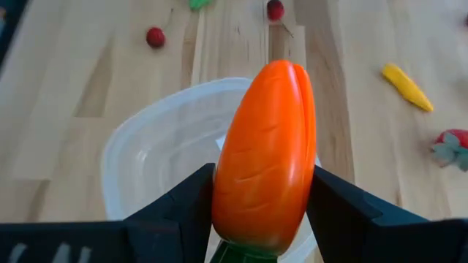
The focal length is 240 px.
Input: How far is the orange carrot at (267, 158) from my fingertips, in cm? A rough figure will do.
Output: 3 cm
